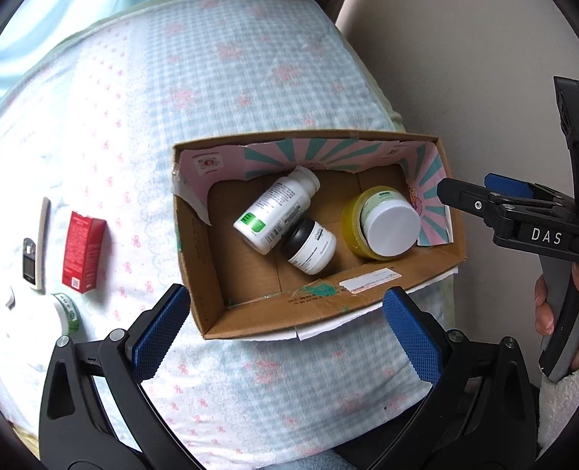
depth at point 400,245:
25.3 centimetres
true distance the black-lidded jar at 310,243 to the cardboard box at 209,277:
11.1 centimetres
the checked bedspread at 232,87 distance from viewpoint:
28.7 centimetres
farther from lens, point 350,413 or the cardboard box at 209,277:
point 350,413
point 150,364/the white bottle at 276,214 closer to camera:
point 150,364
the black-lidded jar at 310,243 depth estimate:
24.1 centimetres
